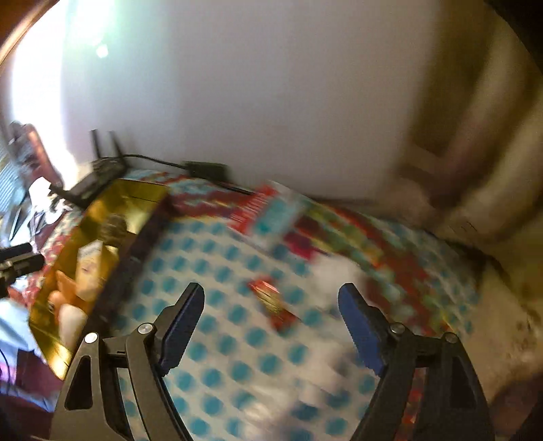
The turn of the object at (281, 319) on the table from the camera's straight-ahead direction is 30°.
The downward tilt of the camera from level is 49°.
